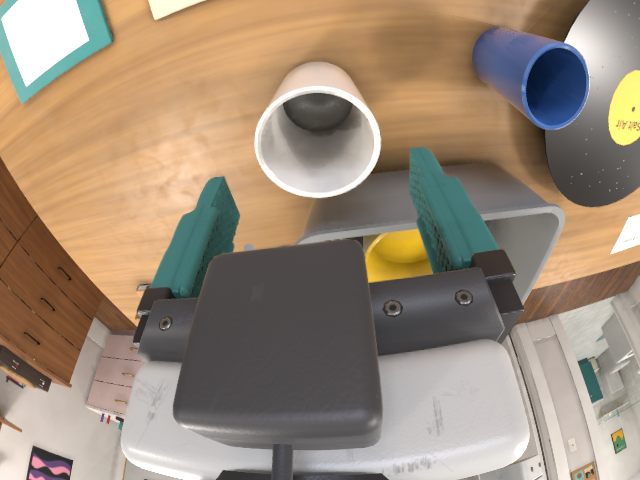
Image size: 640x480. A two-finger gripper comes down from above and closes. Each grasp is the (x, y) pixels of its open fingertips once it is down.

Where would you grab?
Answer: [[515, 122], [552, 27]]

